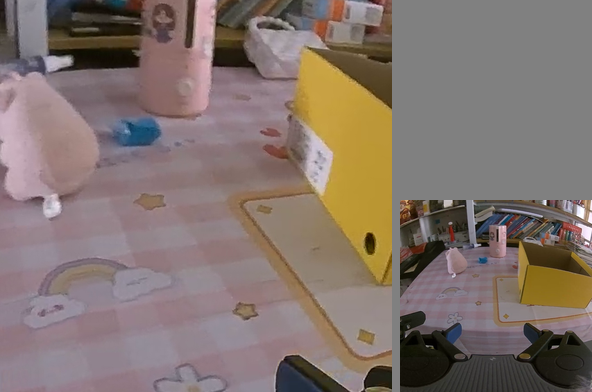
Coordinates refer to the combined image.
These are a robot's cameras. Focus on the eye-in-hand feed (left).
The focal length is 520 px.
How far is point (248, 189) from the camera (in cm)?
45.4
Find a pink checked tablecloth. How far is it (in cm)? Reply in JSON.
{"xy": [9, 302], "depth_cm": 32.8}
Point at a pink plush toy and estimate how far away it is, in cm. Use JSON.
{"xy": [41, 141], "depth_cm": 39.1}
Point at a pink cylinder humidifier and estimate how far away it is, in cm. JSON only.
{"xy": [176, 43], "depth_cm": 52.8}
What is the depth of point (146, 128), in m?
0.505
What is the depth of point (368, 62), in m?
0.459
